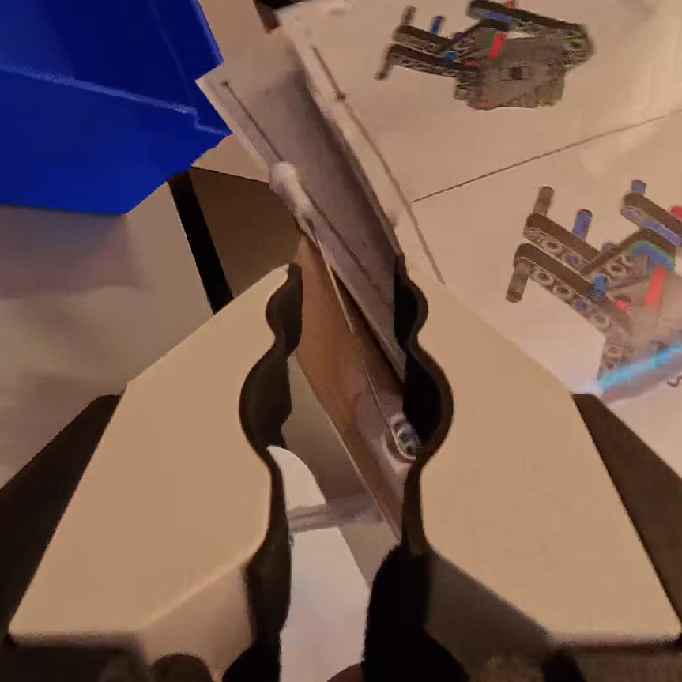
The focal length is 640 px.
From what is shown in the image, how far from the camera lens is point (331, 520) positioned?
25.7 cm

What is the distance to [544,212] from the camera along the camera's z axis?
0.182 meters

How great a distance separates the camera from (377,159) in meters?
0.191

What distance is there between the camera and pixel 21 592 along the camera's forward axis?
0.067 m

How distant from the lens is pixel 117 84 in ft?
1.209

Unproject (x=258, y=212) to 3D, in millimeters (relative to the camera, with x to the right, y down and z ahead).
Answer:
(-60, -93, 462)

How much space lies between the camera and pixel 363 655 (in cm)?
31.6

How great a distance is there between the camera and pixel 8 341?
11.43 inches

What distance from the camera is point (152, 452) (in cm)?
8.4

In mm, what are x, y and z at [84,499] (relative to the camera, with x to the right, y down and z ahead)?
(-31, 19, 77)

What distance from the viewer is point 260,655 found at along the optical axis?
29.0cm
